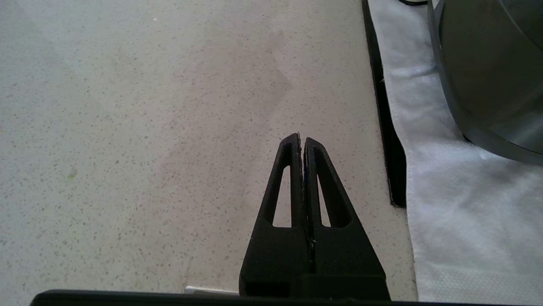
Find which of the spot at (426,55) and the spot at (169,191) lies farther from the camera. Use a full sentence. Between the spot at (426,55) and the spot at (169,191), the object deeper in the scene is the spot at (426,55).
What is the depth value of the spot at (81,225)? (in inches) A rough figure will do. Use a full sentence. The camera depth at the spot at (81,225) is 12 inches.
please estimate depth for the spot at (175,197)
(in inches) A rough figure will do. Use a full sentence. From the look of it, the spot at (175,197) is 12 inches from the camera.
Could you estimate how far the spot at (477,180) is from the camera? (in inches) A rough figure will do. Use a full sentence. From the lens, the spot at (477,180) is about 13 inches away.
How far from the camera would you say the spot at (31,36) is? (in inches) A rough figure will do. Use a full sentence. From where the picture was taken, the spot at (31,36) is about 19 inches away.
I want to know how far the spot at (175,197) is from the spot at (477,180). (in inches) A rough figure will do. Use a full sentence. The distance from the spot at (175,197) to the spot at (477,180) is 14 inches.
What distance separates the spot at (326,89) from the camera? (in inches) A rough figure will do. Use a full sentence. In camera coordinates, the spot at (326,89) has a depth of 16 inches.
